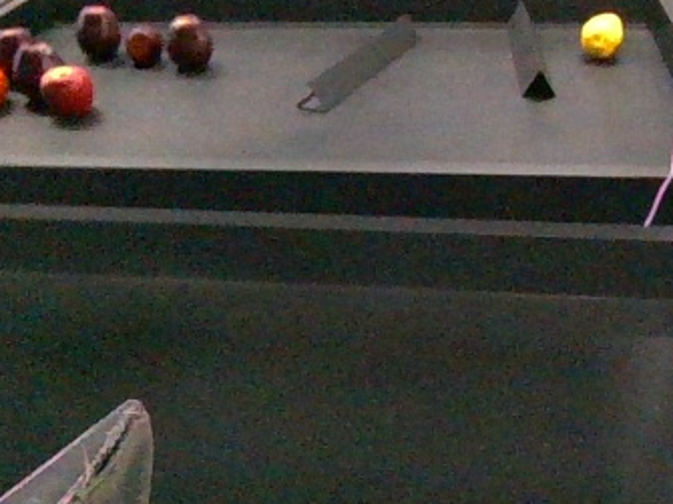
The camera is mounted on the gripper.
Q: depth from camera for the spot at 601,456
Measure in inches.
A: Maybe 23.9 in.
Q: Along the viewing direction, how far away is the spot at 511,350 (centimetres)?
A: 72.0 cm from the camera.
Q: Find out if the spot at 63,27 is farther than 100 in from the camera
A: No.
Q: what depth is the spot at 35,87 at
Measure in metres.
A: It's about 1.277 m away.
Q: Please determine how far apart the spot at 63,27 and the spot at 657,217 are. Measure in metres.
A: 1.222 m
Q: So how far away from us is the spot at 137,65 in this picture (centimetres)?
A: Approximately 139.7 cm.
